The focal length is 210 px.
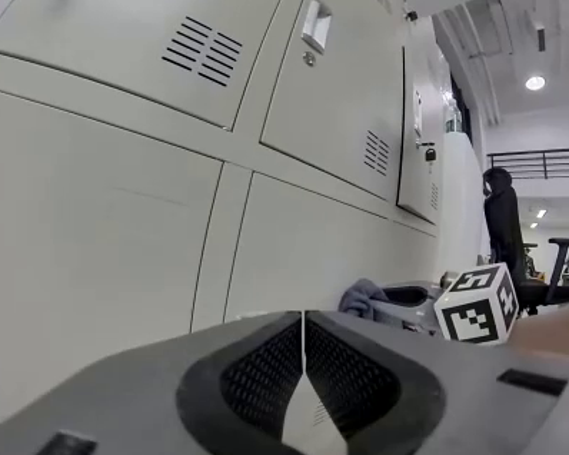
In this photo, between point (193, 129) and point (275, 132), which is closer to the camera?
point (193, 129)

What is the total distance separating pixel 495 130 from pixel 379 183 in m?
6.841

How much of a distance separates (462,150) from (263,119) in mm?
682

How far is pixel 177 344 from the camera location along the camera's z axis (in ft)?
0.259

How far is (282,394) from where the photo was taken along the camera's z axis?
9.1 centimetres

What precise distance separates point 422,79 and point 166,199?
67.6cm

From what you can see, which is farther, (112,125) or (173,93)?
(173,93)

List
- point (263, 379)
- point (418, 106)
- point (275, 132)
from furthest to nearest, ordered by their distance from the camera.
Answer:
point (418, 106)
point (275, 132)
point (263, 379)

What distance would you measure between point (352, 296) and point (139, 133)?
0.315 m

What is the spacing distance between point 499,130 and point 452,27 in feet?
10.416

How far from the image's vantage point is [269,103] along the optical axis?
0.210m

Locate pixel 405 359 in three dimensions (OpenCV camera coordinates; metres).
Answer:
(0.041, 0.047, 0.064)

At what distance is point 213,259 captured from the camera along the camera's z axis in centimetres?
19.7

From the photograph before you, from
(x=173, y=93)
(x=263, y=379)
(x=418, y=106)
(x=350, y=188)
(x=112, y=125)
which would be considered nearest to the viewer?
(x=263, y=379)

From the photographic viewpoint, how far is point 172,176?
168mm

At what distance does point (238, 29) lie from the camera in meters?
0.174

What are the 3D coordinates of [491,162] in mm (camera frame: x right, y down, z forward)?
(5407, -1561, 4033)

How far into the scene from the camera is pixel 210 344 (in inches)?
3.21

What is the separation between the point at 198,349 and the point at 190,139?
0.536 feet

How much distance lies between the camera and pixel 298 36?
21.6 centimetres

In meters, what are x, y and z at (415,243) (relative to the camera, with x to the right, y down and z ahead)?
(0.293, 0.043, 0.437)

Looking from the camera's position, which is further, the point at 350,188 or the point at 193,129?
the point at 350,188

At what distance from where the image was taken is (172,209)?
0.564 feet
